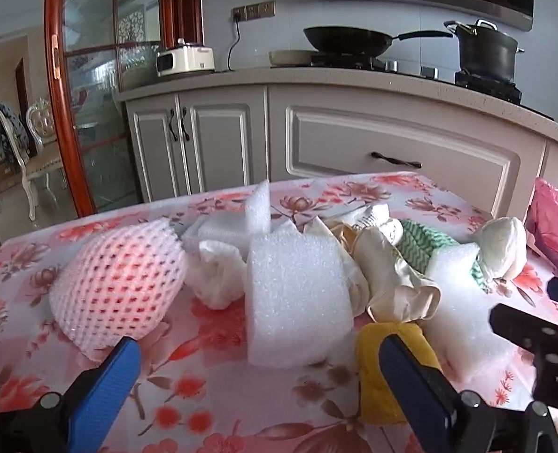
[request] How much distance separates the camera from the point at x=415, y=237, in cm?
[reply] 26.2
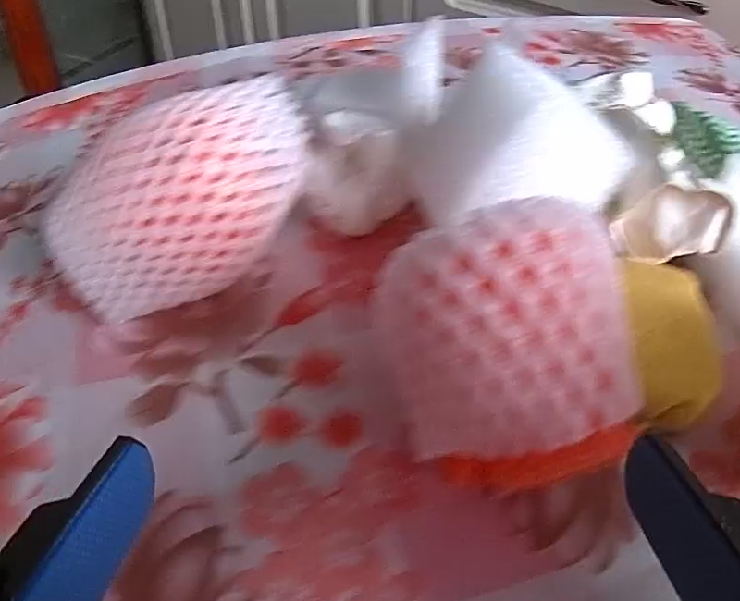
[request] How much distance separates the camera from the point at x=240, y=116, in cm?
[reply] 20.1
